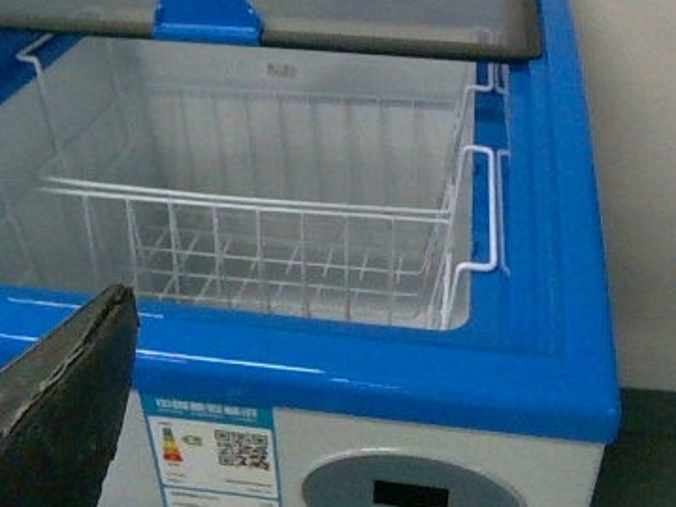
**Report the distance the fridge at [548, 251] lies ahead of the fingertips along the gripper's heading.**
9.0 in

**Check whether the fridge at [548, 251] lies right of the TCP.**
Yes

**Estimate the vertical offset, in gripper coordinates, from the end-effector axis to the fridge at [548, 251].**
Down: 6.6 in

